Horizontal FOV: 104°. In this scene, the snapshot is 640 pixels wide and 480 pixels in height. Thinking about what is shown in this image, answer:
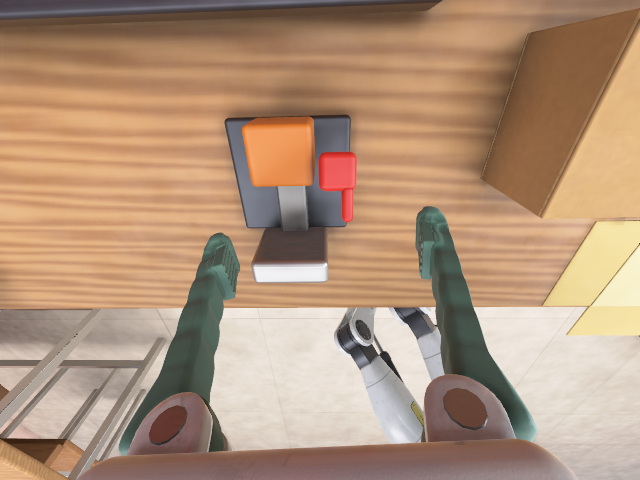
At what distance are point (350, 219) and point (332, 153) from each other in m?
0.05

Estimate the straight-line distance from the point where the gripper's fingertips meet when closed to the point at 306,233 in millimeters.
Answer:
79

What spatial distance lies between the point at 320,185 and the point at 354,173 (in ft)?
0.08

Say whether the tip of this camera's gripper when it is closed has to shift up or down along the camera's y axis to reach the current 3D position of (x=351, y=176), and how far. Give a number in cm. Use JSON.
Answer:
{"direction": "up", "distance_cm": 4.3}

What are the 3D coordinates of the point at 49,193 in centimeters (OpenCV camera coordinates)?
(-28.6, -4.9, 26.5)

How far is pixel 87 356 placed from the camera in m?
1.76

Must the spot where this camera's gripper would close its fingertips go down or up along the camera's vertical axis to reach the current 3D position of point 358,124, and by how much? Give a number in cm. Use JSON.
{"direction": "up", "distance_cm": 10.3}

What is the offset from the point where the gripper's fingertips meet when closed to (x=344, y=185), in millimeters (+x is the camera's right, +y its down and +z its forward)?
(14, -37, -8)

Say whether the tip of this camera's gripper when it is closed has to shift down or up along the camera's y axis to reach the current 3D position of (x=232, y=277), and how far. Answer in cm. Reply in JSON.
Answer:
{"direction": "down", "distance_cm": 2.4}

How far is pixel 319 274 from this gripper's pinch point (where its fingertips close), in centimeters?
5.2

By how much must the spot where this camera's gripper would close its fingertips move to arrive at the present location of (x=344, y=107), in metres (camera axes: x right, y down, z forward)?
(0.019, -0.114, 0.039)

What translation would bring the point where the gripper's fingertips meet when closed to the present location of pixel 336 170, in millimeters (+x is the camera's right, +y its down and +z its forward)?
(9, -46, -10)

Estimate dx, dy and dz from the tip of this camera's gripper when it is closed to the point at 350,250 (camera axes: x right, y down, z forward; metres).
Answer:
(0.034, 0.012, 0.121)

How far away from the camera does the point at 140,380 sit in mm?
1411

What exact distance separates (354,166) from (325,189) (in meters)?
0.02

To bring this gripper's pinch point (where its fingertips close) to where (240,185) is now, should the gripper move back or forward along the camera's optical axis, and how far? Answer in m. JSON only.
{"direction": "forward", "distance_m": 0.069}

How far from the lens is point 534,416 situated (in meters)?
2.11

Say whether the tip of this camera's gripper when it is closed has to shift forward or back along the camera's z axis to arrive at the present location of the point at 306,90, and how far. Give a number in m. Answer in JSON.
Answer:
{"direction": "forward", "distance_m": 0.033}

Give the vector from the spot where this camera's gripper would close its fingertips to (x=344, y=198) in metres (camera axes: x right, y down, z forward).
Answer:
(0.015, -0.028, -0.005)

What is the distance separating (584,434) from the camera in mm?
2280
